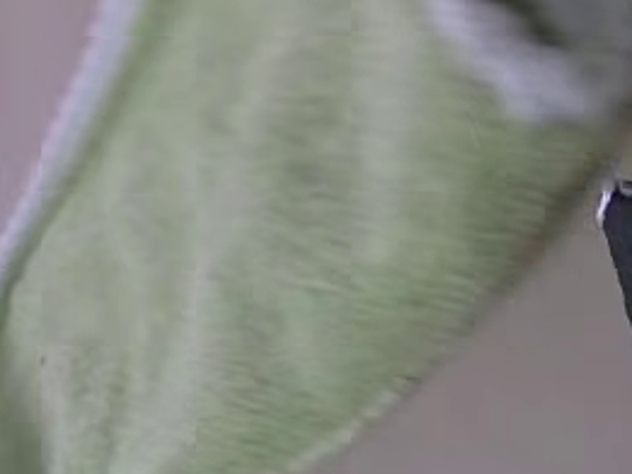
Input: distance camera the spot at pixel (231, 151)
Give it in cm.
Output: 18.3 cm
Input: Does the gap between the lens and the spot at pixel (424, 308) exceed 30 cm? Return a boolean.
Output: false
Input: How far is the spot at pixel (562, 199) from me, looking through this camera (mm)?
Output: 123 mm
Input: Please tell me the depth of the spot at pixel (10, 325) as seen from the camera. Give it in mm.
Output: 297 mm
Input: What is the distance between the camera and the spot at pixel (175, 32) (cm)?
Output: 20.2 cm
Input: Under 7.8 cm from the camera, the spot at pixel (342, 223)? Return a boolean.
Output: false
